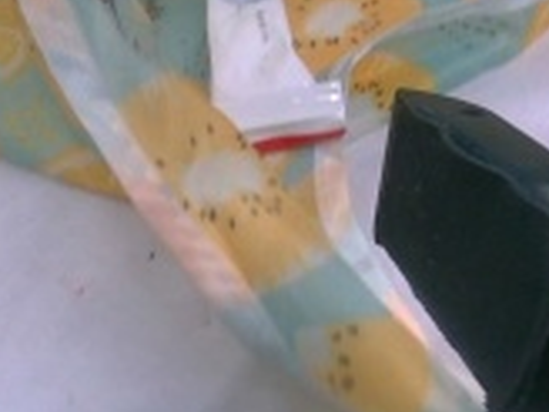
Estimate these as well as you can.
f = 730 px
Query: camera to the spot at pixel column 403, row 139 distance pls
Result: 0.112 m.
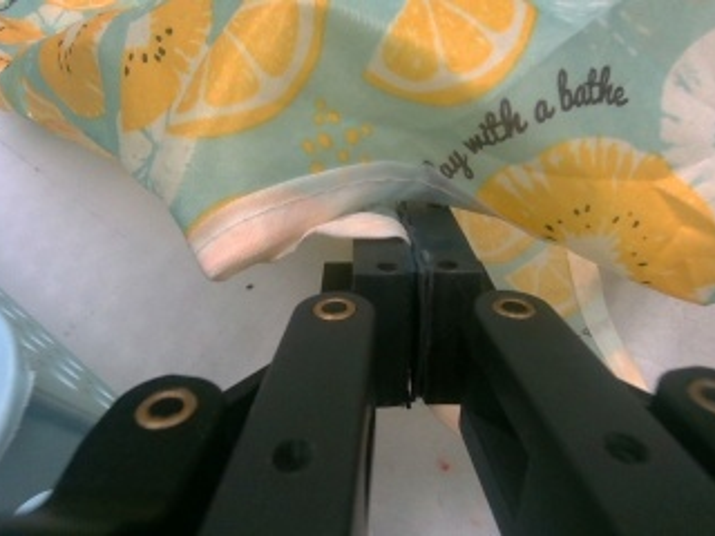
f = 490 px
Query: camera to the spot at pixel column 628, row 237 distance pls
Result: 0.101 m.
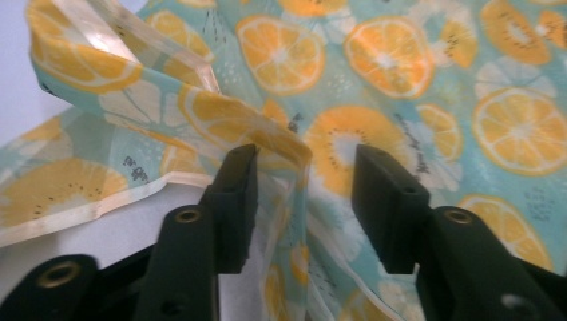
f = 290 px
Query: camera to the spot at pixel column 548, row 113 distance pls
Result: 0.154 m.
